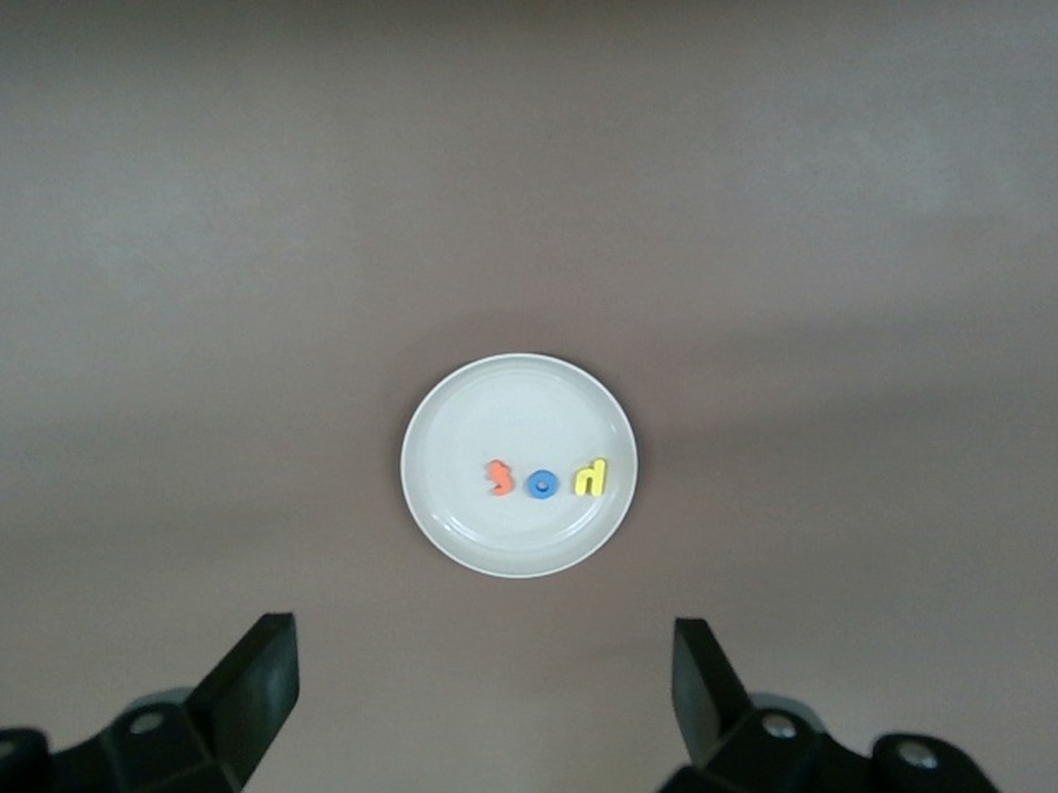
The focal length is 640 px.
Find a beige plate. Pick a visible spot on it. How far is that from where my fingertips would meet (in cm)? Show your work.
Where the fingertips would meet: pixel (490, 631), depth: about 16.4 cm
Beige plate: pixel (519, 488), depth: about 56.2 cm
Ahead = object depth - fingertip depth = 56.2 - 16.4 = 39.8 cm
Right of the fingertips: about -0.1 cm
Down from the fingertips: about 1.8 cm
Distance = sqrt(ahead^2 + right^2 + down^2) = sqrt(39.8^2 + (-0.1)^2 + 1.8^2) = 39.8 cm
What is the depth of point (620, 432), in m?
0.539
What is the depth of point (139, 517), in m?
0.560
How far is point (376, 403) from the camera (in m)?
0.545
